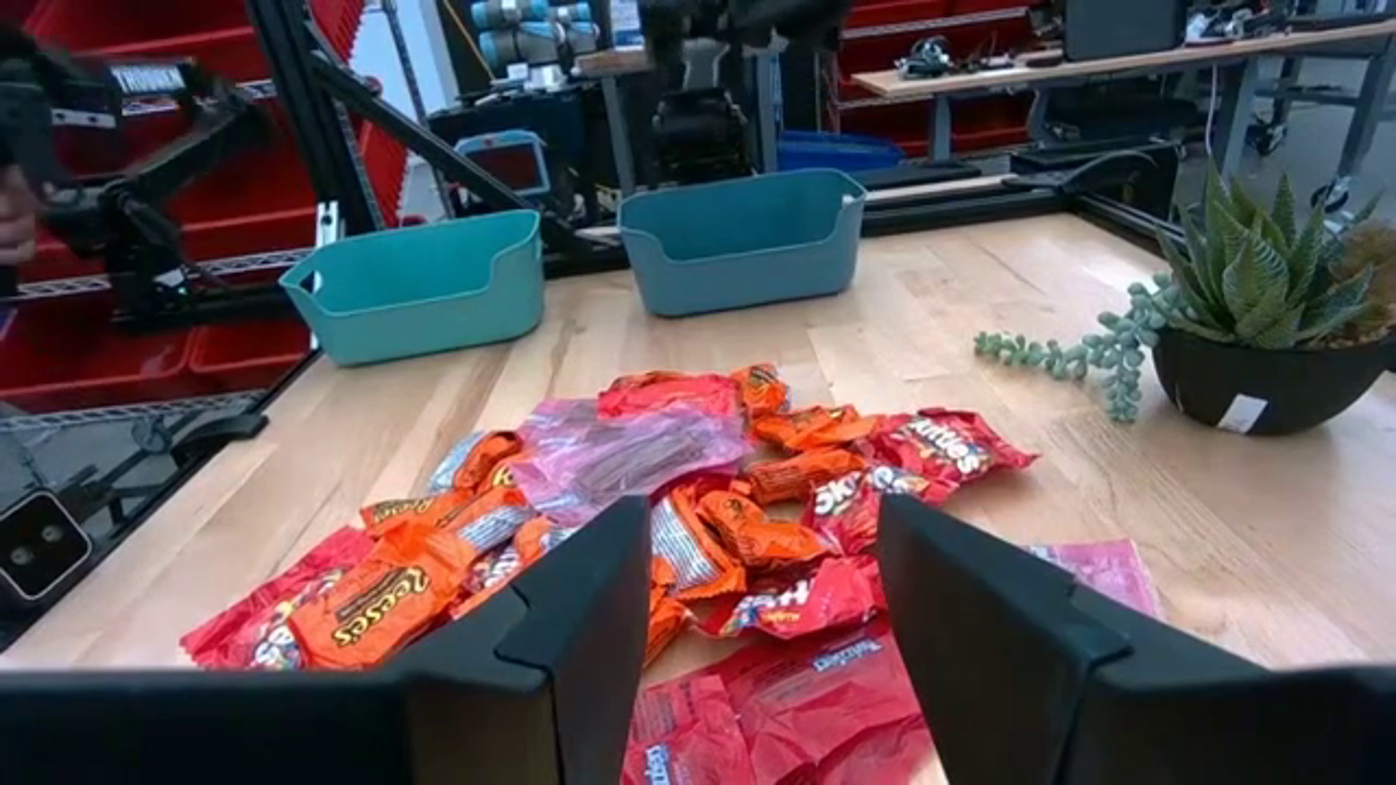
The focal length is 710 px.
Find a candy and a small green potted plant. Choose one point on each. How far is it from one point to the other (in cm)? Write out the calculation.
Candy: pixel (781, 480), depth ≈ 33.9 cm
Small green potted plant: pixel (1261, 323), depth ≈ 31.3 cm
Offset across the image ≈ 22.4 cm
Depth offset = 33.9 - 31.3 = 2.6 cm
Total distance = √(offset across the image² + depth offset²) = √(22.4² + 2.6²) = 22.6 cm
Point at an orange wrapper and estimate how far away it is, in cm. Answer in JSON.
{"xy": [773, 544], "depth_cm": 29.1}
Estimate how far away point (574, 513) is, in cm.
32.5
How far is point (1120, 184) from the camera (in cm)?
70.9
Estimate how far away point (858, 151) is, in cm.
304.8
